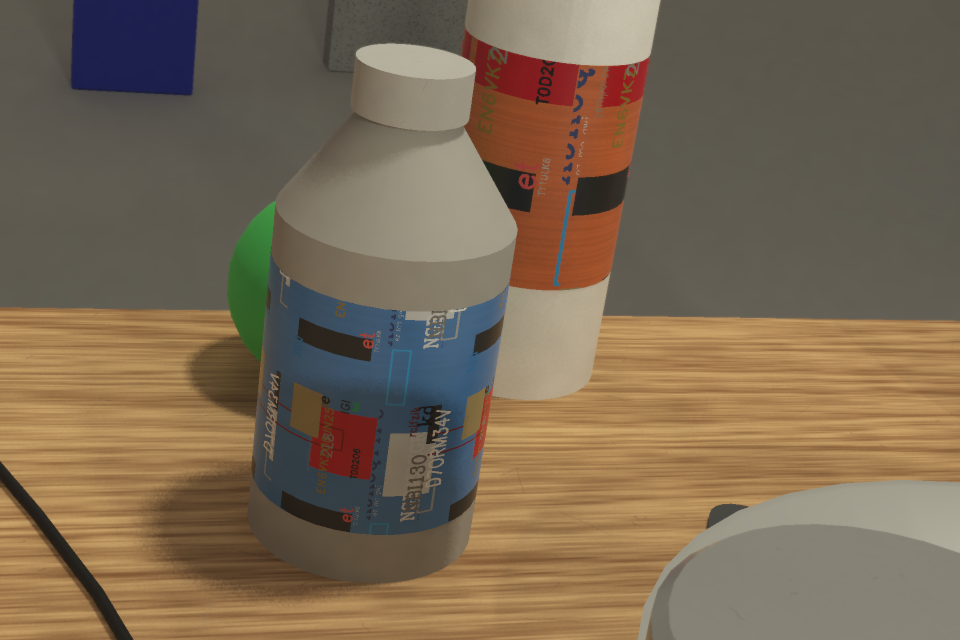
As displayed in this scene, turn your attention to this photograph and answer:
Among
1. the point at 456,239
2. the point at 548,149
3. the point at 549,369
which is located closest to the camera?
the point at 456,239

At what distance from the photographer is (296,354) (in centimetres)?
40.5

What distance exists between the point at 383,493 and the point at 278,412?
3.4cm

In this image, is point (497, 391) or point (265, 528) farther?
point (497, 391)

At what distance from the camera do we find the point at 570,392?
0.543m

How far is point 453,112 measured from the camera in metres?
0.393

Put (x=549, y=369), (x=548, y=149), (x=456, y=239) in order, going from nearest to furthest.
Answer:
(x=456, y=239) → (x=548, y=149) → (x=549, y=369)

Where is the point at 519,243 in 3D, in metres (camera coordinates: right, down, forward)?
(0.013, -0.024, 0.511)

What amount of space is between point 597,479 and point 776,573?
265 millimetres

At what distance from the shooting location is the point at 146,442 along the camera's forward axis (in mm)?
475

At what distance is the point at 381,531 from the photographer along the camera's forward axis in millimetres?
418

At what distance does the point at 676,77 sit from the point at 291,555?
126.08 inches

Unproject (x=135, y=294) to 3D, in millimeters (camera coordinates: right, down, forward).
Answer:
(-456, -34, 2129)

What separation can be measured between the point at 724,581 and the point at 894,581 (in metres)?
0.026

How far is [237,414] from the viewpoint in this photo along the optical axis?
0.499 metres

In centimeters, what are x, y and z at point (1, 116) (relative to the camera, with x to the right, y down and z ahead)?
(-80.2, -34.1, 269.7)

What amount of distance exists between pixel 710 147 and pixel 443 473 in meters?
2.736

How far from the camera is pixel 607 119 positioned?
50.0cm

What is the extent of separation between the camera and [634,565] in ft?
1.478

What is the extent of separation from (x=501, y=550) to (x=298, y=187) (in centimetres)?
11.9

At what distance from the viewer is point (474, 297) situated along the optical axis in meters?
0.400

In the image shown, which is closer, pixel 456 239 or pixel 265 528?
pixel 456 239

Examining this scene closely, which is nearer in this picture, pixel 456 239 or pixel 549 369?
pixel 456 239
